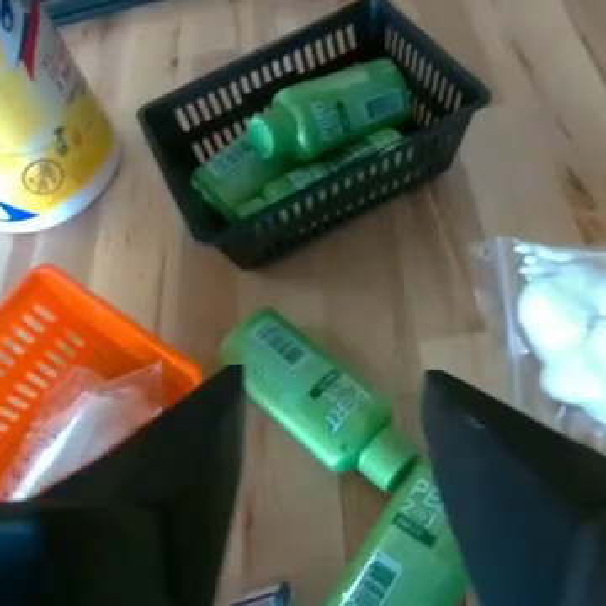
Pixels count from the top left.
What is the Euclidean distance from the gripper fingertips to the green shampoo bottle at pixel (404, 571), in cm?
Approximately 11.3cm.
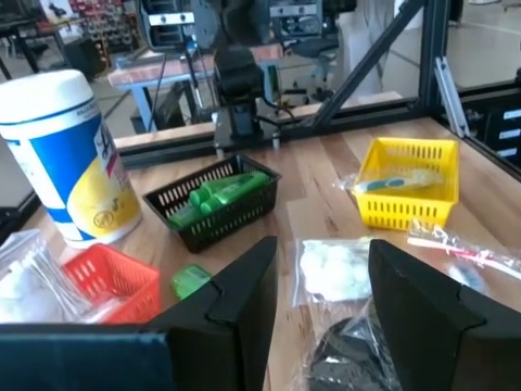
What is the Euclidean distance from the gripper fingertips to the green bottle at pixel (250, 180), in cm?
Approximately 35.5cm.
